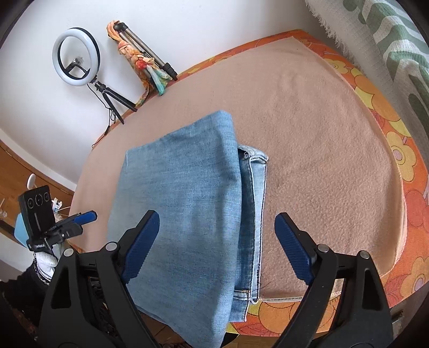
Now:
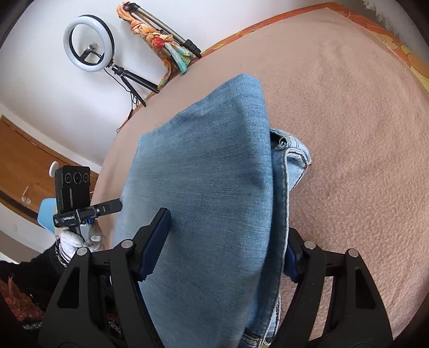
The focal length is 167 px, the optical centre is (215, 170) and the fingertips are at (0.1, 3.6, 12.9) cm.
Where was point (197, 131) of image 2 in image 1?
[186, 147]
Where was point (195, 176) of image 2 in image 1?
[187, 178]
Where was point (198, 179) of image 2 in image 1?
[189, 180]
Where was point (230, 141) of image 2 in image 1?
[212, 155]
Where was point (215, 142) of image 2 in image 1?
[201, 155]
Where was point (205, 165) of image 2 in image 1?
[194, 171]
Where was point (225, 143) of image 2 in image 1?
[209, 156]
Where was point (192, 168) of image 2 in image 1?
[184, 174]
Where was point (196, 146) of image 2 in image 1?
[186, 158]
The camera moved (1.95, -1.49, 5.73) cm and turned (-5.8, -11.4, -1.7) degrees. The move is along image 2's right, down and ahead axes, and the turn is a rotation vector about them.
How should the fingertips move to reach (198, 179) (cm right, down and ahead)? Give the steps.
In image 1: (189, 180)
Lens distortion: small
With the camera's turn undone = (189, 180) rotated by (5.8, 11.4, 1.7) degrees = (222, 163)
Disparity in x = 222 − 198 = 24 px
Pixels from centre = 222 − 215 = 7 px
Depth = (focal length × move right − pixels from centre × move ahead) ÷ disparity = (167 × 1.95 − 7 × 5.73) ÷ 24 = (325.65 − 40.11) ÷ 24 = 285.54 ÷ 24 = 11.9 cm
Right of the camera = (x − centre x) × depth ÷ focal length = (198 − 215) × 11.9 ÷ 167 = -1.2 cm
Down from the camera = (y − centre y) × depth ÷ focal length = (179 − 170) × 11.9 ÷ 167 = 0.6 cm
Offset = (right, down, depth) − fingertips = (-1.2, 0.6, 11.9) − (0.1, 3.6, 12.9) = (-1.3, -3.0, -1.0) cm
Is that point where the fingertips would close? no
